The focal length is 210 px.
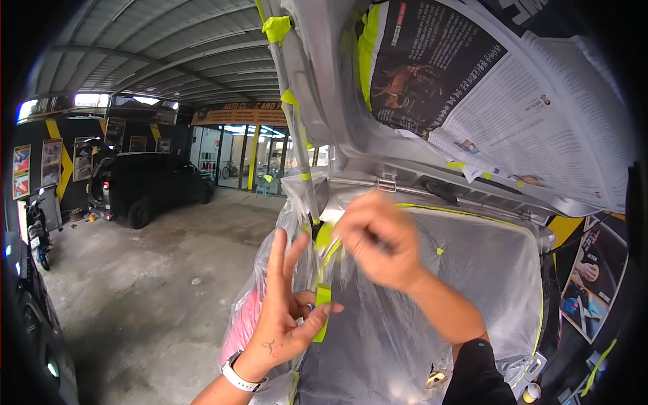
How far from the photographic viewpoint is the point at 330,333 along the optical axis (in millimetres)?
535

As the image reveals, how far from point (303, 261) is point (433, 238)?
1.308ft

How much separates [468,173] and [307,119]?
1.442 feet

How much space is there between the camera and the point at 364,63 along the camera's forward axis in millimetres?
257

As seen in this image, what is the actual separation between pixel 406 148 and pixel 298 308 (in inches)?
15.71

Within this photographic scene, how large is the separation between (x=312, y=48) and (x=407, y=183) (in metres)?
0.55

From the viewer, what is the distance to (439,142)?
40.3 cm

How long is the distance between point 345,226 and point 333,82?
0.18 meters

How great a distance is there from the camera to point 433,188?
600 millimetres

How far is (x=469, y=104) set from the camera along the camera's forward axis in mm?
242

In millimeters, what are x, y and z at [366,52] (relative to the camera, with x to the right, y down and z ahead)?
(62, -238, 234)

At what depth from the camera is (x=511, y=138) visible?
22.0 centimetres

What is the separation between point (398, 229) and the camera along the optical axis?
0.630ft

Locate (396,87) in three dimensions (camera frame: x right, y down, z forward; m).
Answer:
(0.127, -0.221, 0.302)

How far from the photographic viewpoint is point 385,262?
0.20 m

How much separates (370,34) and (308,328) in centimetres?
38.0

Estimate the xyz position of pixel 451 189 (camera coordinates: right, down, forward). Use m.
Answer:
(0.432, -0.084, 0.611)

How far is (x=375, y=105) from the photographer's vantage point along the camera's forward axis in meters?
0.35

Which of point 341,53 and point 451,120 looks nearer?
point 341,53
